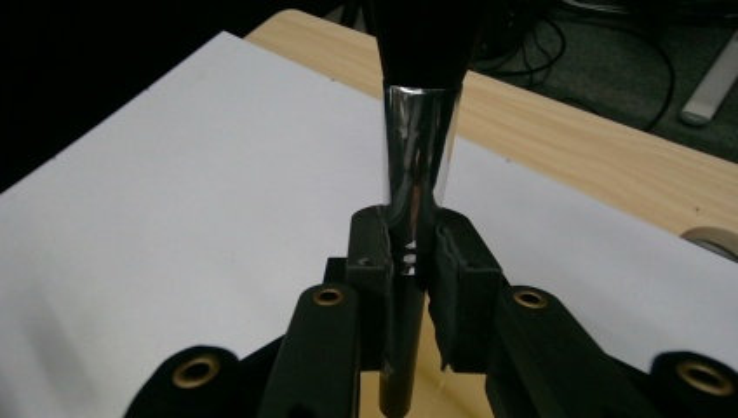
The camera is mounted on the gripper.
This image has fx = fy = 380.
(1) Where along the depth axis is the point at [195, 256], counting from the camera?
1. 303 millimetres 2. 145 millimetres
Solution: 1
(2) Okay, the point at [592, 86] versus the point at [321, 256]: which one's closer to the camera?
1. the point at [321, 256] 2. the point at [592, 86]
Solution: 1
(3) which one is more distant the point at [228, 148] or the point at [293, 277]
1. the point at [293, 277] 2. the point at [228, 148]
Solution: 2
